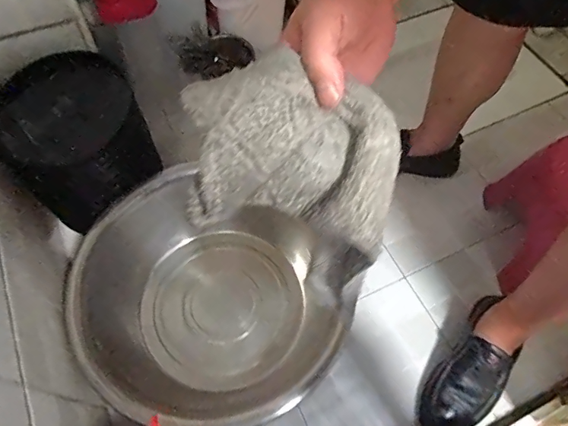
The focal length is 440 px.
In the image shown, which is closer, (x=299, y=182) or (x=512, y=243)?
(x=299, y=182)

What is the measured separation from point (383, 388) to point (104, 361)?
48.3cm

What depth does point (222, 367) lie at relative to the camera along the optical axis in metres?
0.776

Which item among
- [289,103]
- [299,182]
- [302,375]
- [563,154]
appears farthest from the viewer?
[563,154]

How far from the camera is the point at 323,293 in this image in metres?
0.396

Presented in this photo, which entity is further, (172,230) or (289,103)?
(172,230)

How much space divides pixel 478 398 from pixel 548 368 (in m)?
0.294

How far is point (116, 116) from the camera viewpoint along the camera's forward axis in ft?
3.041

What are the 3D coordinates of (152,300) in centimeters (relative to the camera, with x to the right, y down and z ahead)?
(-24.8, 16.4, 82.4)

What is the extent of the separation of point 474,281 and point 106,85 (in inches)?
32.80

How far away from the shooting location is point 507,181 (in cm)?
91.3

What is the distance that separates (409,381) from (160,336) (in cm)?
45.4

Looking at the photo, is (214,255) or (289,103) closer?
(289,103)

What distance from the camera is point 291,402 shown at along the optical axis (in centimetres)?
62.4

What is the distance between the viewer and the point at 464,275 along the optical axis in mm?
871

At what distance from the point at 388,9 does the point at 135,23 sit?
708 millimetres

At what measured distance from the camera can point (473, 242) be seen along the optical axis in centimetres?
89.9

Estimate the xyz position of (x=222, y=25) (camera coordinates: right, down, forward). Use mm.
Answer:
(-145, -441, 1028)

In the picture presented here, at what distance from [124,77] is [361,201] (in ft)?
2.553

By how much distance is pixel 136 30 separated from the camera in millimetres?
888

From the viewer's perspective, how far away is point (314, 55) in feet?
0.996

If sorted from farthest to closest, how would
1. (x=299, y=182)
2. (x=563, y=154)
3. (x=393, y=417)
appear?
(x=563, y=154) > (x=393, y=417) > (x=299, y=182)

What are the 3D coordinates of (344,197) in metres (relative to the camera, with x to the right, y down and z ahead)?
(0.041, -0.011, 0.296)
